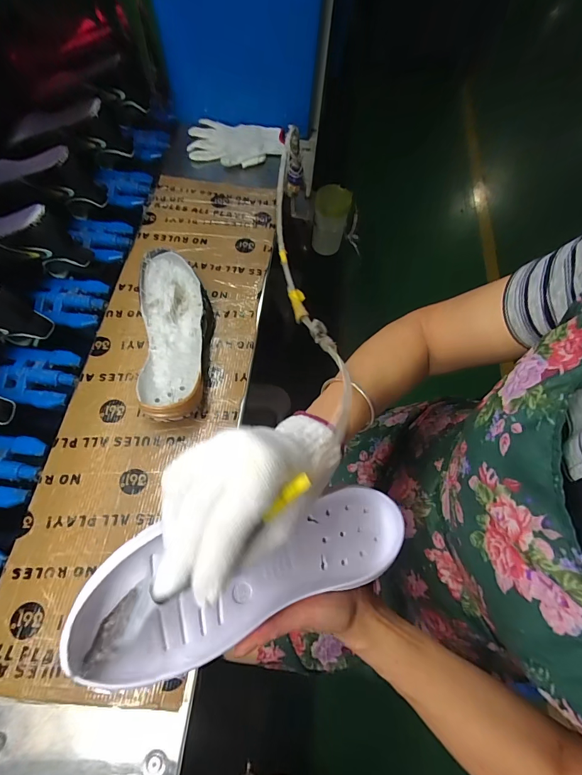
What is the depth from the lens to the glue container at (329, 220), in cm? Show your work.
Opposite edges: (336, 184), (322, 255)
True size across the view ≈ 16.2 cm
Size in pixels = √((336 − 322)² + (255 − 184)²) = 72 px
Focal length ≈ 370 px
Depth = focal length × true size ÷ size in pixels = 370 × 16.2 ÷ 72 = 83.2 cm
